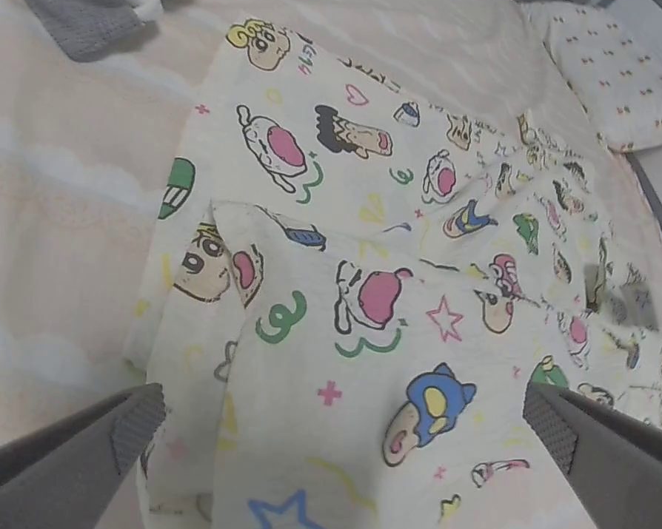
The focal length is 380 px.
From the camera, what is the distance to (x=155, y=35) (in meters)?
0.196

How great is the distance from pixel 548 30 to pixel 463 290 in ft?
3.981

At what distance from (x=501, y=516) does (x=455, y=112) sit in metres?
0.345

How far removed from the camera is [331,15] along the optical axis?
31.3cm

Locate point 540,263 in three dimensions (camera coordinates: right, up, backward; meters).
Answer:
(0.193, -0.004, -0.330)

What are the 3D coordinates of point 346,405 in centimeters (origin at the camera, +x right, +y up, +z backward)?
(0.5, -4.9, -13.1)

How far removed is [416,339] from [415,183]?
0.434 feet

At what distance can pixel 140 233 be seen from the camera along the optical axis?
15.3 centimetres

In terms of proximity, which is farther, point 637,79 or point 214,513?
point 637,79

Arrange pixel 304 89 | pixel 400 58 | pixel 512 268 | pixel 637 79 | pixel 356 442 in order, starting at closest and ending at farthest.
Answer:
pixel 356 442
pixel 304 89
pixel 512 268
pixel 400 58
pixel 637 79

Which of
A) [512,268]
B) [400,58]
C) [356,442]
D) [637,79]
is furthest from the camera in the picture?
[637,79]

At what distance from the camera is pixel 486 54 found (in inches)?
20.83

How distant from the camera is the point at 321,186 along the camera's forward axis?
216mm

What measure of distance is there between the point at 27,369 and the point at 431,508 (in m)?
0.167

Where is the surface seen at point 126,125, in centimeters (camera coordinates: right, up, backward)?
(-10.1, 6.5, -16.7)

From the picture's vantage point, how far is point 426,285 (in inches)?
7.41

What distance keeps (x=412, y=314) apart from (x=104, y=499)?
13.5 cm

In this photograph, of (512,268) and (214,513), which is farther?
(512,268)

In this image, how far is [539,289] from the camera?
304mm

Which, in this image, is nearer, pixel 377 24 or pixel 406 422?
pixel 406 422

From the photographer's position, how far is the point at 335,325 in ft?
0.453

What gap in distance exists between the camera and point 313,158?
0.221 metres
